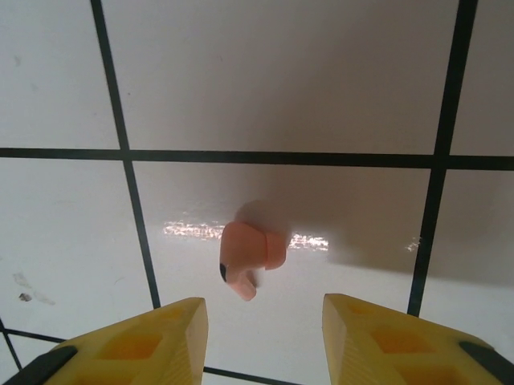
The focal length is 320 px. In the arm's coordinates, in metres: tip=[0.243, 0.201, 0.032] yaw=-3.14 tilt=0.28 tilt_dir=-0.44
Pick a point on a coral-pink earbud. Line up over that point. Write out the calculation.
Coral-pink earbud: at (245, 265)
Spot straight below the gripper: (279, 270)
Gap right in the image ≈ -0.008 m
Gap up in the image ≈ 0.010 m
Image right, in the arm's axes = (cos(yaw), sin(yaw)) = (cos(-3.14), sin(-3.14)) = (-1.000, -0.002)
Image up, in the arm's axes = (-sin(yaw), cos(yaw)) = (0.002, -1.000)
Move = gap right · image right + gap up · image up = -0.008 · (-1.000, -0.002) + 0.010 · (0.002, -1.000) = (0.008, -0.010) m
Goal = tip + move = (0.243, 0.201) + (0.008, -0.010) = (0.251, 0.191) m
Distance to move = √(0.008² + (-0.010)²) = 0.013 m
Lined up to begin with (within 0.02 m)? 0.013 < 0.02, so yes
